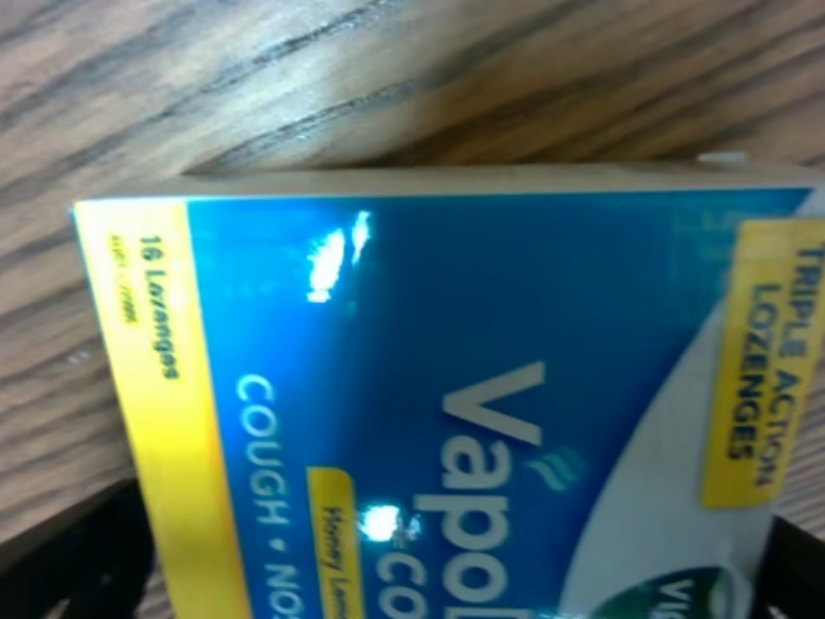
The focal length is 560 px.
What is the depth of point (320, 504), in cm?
6.9
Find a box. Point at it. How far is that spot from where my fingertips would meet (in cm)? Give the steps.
Where the fingertips would meet: pixel (408, 512), depth ≈ 9.5 cm
Box: pixel (466, 363), depth ≈ 6.0 cm
Ahead = object depth - fingertip depth = 6.0 - 9.5 = -3.5 cm
Right of the fingertips ≈ 0.6 cm
Down from the fingertips ≈ -2.9 cm
Total distance = sqrt(ahead^2 + right^2 + down^2) = sqrt((-3.5)^2 + 0.6^2 + (-2.9)^2) = 4.6 cm
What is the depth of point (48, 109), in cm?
8.0
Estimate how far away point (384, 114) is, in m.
0.079
